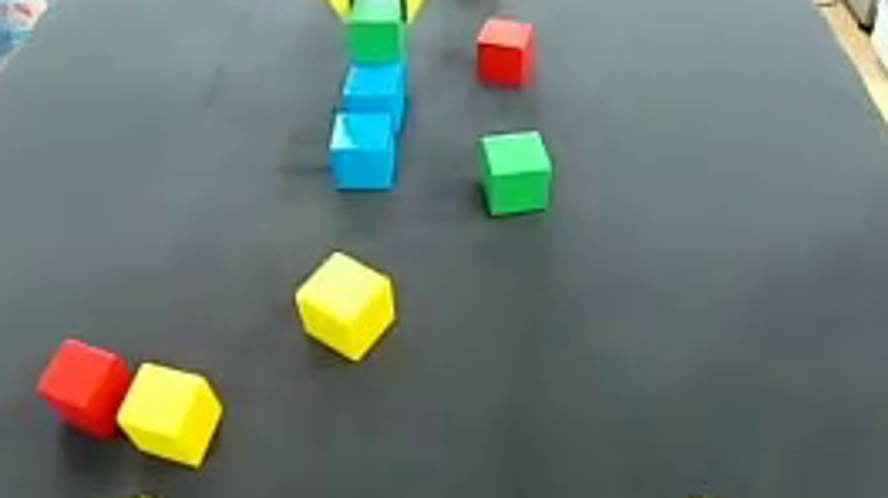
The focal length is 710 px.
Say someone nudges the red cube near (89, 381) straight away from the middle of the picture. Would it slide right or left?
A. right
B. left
B.
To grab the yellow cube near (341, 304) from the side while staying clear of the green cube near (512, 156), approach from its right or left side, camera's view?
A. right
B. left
B.
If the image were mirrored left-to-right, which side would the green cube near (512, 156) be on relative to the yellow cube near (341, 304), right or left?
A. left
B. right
A.
